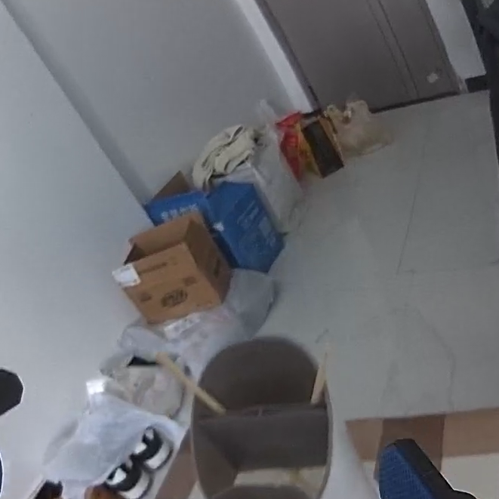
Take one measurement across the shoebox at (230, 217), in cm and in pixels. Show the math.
True size ≈ 46.5 cm
Endpoints: (167, 183), (283, 247)
Size in the image = √((283 - 167)² + (247 - 183)²) = 132 px
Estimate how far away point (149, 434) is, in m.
1.085
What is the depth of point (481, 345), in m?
0.872
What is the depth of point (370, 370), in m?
1.008
